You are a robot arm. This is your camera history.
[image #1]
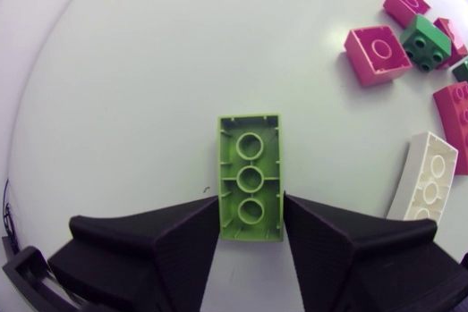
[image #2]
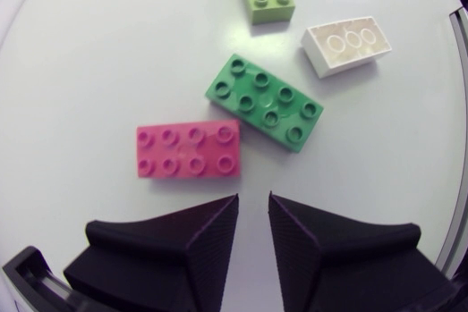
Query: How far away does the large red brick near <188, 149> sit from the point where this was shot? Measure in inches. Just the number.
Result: 4.3
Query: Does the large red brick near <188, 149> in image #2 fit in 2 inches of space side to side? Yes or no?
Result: Yes
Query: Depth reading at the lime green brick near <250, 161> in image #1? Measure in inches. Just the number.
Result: 3.9
